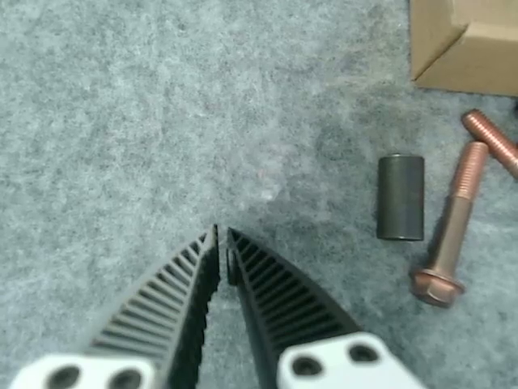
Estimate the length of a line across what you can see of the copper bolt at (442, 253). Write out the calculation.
Physical size ≈ 5.8 cm
Edge pixels: (434, 304), (459, 163)
Size in the image = √((459 − 434)² + (304 − 163)²) = 143 px
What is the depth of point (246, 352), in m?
0.134
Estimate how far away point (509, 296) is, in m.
0.142
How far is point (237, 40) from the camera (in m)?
0.159
